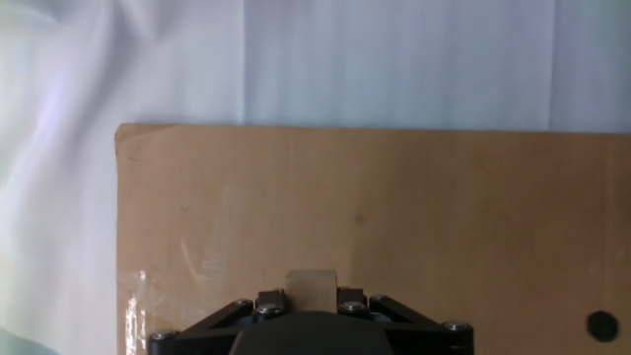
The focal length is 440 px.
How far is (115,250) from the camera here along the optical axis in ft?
1.10

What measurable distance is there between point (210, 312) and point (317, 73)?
189 millimetres

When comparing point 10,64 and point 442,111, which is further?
point 10,64

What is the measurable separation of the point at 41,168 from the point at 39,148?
15 millimetres

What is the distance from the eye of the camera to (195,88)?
327 mm

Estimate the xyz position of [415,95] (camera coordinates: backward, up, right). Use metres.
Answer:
(-0.313, 0.055, 0.068)

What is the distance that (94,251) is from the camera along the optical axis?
1.107 feet

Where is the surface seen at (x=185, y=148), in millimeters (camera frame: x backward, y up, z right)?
(-323, 18, -96)

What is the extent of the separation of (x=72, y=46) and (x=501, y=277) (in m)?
0.35

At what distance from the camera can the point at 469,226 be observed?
306 mm

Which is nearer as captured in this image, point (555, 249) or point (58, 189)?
point (555, 249)

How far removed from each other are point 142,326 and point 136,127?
14.6 centimetres

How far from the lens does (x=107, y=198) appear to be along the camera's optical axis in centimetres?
33.4

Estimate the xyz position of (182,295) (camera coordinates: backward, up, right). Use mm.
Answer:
(-326, -89, -99)

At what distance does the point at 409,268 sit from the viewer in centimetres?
31.1

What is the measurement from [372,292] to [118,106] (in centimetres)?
23.0

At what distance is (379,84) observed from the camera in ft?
1.03

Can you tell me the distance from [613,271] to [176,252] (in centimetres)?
30.1

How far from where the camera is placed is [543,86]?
30.5 cm

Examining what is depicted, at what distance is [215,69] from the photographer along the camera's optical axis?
1.069 feet
